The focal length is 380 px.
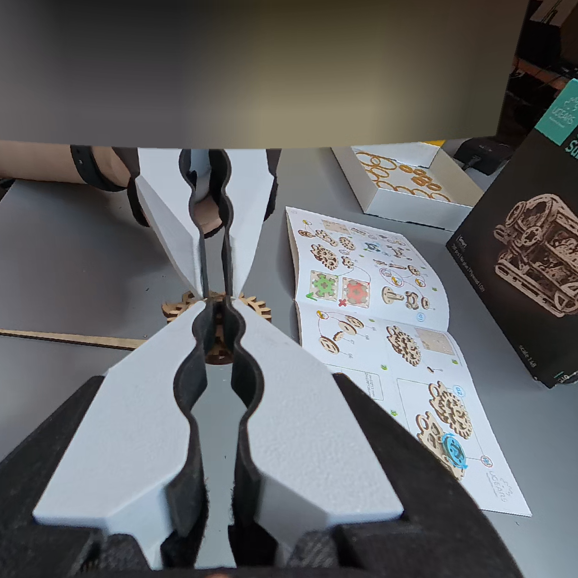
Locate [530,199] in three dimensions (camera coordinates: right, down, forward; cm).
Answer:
(20.9, -7.6, 39.7)

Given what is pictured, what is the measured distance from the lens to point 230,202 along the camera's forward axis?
174 millimetres

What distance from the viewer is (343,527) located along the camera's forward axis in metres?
0.061

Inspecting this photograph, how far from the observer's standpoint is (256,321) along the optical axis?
0.384 feet

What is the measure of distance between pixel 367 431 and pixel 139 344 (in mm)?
193

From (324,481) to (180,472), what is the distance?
2.7cm

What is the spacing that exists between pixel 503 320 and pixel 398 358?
14.4 centimetres

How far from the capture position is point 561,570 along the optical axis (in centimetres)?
23.0

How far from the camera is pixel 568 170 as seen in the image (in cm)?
37.1

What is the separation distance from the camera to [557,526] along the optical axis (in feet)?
0.825

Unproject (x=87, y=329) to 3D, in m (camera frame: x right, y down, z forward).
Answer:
(-0.134, 0.027, 0.232)

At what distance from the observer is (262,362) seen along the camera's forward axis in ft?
0.320

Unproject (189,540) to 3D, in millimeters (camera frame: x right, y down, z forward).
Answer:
(-48, 121, 165)

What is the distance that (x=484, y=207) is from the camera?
0.446 m

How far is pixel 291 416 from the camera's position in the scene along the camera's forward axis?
0.267ft

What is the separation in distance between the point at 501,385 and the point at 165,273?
0.938 ft

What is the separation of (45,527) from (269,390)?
5.2 cm
